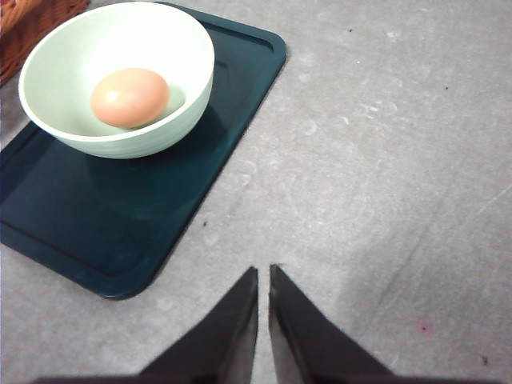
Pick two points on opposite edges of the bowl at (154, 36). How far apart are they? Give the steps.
Actual size ≈ 12.3 cm
Edge pixels: (21, 70), (210, 87)
Apparent size = sqrt((210 - 21)^2 + (87 - 70)^2) = 190 px
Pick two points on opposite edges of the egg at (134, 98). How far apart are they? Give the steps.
Actual size ≈ 5.6 cm
Edge pixels: (90, 98), (169, 98)
Apparent size = 169 - 90 = 79 px
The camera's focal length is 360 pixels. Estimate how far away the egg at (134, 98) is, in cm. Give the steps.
Depth = focal length * actual size / apparent size = 360 * 5.6 / 79 = 25.5 cm
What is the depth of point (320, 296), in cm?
23.5
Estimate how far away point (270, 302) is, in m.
0.11
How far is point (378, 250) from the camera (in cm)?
24.9
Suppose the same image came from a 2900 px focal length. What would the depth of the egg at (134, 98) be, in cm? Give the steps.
Depth = focal length * actual size / apparent size = 2900 * 5.6 / 79 = 205.6 cm
